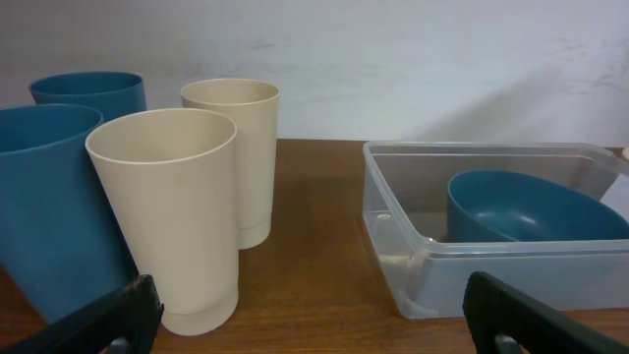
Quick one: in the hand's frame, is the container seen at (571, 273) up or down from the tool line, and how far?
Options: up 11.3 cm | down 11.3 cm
down 11.3 cm
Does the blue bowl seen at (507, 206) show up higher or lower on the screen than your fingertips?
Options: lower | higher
higher
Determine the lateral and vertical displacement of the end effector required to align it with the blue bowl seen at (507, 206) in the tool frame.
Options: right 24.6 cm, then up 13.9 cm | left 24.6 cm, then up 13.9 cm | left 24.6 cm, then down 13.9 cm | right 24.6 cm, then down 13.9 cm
right 24.6 cm, then down 13.9 cm
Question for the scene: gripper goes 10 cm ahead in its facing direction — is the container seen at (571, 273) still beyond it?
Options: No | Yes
Yes
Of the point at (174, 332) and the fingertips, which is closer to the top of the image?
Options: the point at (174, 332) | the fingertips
the fingertips
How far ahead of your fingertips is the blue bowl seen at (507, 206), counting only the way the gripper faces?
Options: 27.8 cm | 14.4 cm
27.8 cm
